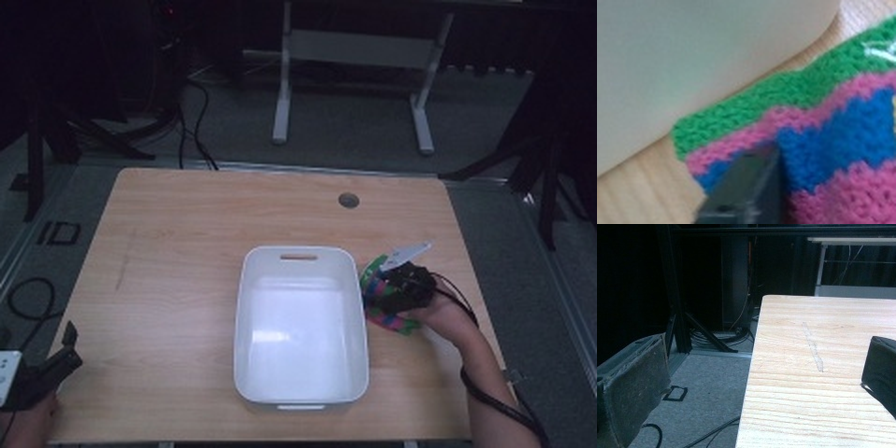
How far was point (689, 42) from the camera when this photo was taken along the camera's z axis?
4.48 inches

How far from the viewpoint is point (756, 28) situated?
12.4cm

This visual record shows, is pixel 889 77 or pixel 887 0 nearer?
pixel 889 77

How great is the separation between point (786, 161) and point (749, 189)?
0.065 feet

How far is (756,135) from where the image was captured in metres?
0.10

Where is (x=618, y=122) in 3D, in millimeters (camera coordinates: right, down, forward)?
(-34, 3, 124)

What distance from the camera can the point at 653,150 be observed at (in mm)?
146

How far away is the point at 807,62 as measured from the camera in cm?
15.0

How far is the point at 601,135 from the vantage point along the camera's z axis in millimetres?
125

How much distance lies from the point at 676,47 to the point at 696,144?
0.03 meters

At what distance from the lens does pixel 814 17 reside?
138mm

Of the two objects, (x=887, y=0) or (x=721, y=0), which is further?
(x=887, y=0)

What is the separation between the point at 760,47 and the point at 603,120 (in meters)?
0.05

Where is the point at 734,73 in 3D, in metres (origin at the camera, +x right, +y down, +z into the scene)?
(-0.003, -0.012, 0.136)

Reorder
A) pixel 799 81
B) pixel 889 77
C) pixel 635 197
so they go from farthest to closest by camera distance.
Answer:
pixel 635 197 → pixel 799 81 → pixel 889 77

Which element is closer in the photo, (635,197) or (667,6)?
(667,6)

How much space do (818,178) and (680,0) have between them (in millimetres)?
51

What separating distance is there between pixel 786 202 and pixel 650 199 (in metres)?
0.06

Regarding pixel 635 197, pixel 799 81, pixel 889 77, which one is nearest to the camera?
pixel 889 77

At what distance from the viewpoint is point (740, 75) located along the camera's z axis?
0.14m

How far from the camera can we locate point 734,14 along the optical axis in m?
0.11

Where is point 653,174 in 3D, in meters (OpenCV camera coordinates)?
(-0.029, 0.021, 0.142)
